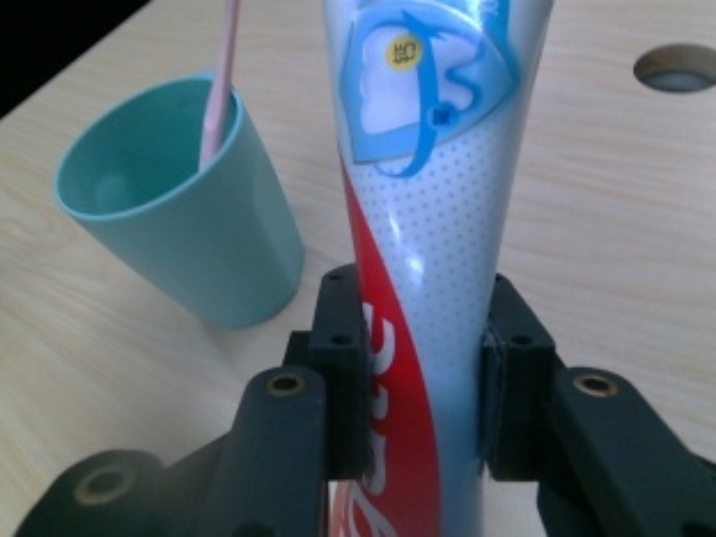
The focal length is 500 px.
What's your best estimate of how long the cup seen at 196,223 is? 12.0 cm
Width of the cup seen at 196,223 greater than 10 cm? No
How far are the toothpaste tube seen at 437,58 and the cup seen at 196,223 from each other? 14.9 cm
